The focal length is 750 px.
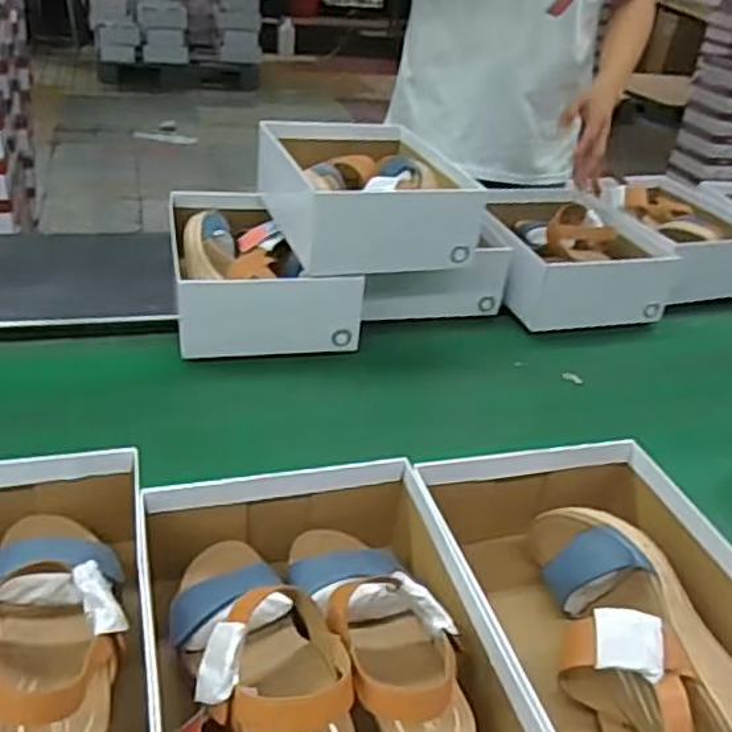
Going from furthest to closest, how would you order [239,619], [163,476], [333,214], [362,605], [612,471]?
[163,476], [333,214], [612,471], [362,605], [239,619]

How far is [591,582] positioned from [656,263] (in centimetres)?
66.0

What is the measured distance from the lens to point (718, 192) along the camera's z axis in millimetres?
1469

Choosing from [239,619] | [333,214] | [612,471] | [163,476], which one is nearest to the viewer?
[239,619]

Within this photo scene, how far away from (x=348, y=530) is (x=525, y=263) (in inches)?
21.81

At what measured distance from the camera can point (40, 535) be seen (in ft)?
2.09

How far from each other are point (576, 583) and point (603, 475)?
12.7 cm

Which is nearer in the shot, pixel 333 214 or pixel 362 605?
pixel 362 605

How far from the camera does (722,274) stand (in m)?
1.23

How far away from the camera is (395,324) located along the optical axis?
115.5 cm

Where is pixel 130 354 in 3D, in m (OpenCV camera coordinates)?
(-0.323, -0.015, 1.021)

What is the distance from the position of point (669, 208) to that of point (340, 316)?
830 mm

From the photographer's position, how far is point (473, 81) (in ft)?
4.40

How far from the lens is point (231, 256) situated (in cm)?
104.2

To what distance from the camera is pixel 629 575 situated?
0.62m

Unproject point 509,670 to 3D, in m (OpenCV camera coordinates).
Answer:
(0.096, 0.203, 0.497)

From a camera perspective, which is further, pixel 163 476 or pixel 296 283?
pixel 163 476

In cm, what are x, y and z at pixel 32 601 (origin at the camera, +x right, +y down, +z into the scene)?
(-26.2, 18.5, 58.6)

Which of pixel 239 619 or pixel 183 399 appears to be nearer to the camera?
pixel 239 619

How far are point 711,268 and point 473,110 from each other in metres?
0.50

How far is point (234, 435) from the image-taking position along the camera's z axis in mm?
1107

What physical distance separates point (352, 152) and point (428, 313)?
26.6 cm

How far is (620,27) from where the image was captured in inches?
53.26
